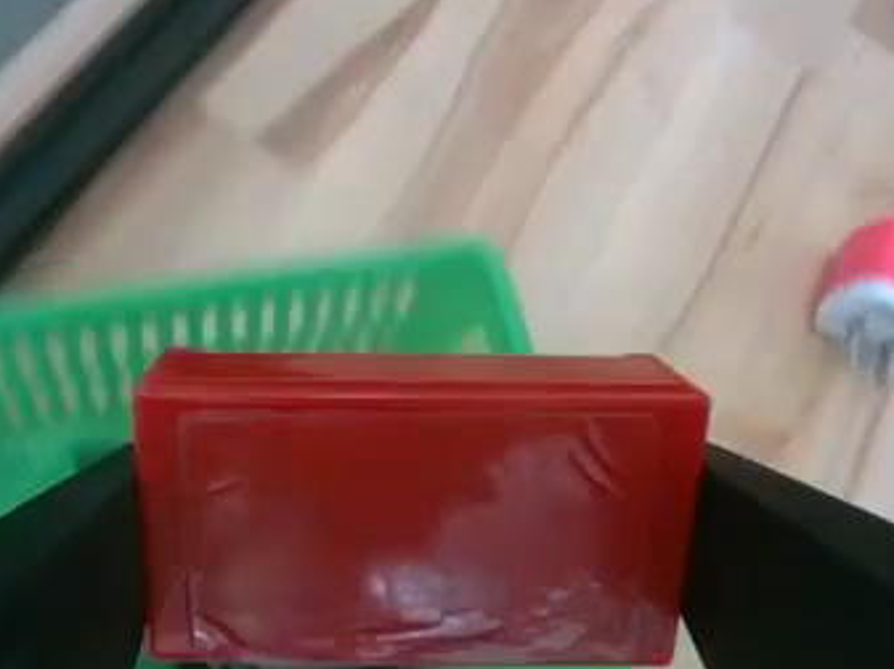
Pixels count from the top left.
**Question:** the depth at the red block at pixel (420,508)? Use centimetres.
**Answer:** ~9.1 centimetres.

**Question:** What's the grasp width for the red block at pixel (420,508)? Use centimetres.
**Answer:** ~3.4 centimetres.

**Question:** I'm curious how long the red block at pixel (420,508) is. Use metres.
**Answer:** ~0.060 metres.

